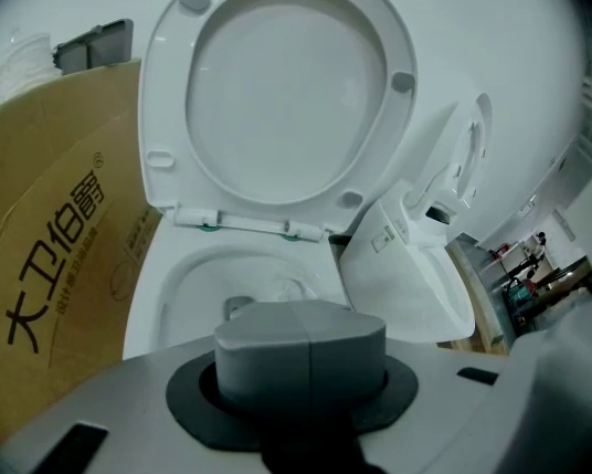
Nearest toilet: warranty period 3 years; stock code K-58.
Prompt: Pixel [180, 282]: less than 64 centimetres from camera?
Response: yes

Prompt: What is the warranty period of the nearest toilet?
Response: The warranty period of the nearest toilet is 3 years.

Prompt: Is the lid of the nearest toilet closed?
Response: No, the lid of the nearest toilet is not closed.

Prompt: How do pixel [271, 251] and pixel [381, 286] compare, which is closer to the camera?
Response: Should be pixel [271, 251].

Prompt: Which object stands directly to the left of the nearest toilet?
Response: A brown cardboard box

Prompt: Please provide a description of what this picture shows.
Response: The picture shows a white toilet with its lid raised, viewed from behind a grey gripper, with a printed cardboard box on the left and another white toilet on the right.

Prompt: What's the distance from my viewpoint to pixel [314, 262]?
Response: Estimated at 33.6 centimetres.

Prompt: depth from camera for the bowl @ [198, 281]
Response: Around 30.2 centimetres.

